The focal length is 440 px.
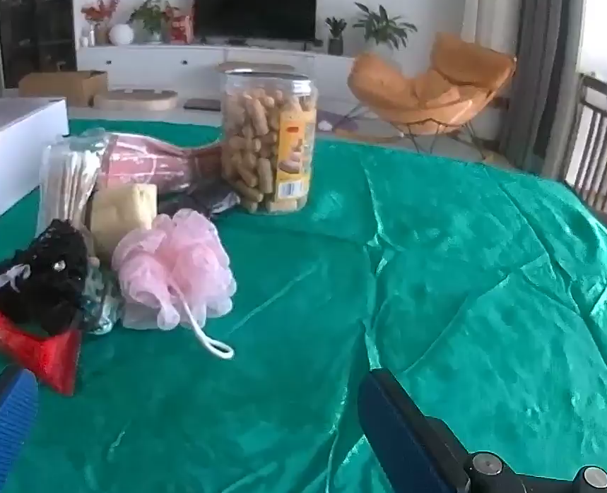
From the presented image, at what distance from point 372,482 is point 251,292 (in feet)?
0.61

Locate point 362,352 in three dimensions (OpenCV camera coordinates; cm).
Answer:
(4.6, 7.7, 31.7)

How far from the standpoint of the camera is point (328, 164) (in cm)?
63.0

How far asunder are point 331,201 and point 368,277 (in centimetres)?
15.0

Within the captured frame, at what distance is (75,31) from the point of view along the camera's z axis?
267.1 centimetres

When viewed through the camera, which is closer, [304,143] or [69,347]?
[69,347]

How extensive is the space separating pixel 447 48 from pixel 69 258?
2443 millimetres

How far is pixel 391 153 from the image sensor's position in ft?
2.34

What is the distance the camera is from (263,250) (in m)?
0.41

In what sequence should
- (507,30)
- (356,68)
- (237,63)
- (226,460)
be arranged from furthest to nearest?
(237,63)
(507,30)
(356,68)
(226,460)

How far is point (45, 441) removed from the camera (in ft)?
0.67

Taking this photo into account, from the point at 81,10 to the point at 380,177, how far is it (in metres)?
3.15

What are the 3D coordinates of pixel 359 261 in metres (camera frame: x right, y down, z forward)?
(0.054, 0.014, 0.422)

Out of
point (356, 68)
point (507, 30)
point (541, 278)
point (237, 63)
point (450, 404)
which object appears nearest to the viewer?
point (450, 404)

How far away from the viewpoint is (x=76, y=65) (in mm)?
2792

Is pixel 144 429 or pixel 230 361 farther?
pixel 230 361

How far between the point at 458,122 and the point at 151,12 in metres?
2.25

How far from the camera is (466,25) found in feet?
7.95

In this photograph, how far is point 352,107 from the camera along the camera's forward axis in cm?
272.3

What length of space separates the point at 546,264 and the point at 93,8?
11.009 ft

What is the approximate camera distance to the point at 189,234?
0.960 feet

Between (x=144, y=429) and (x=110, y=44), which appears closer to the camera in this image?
(x=144, y=429)

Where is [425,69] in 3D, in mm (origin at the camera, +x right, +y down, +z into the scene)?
(893, -1191, 2776)
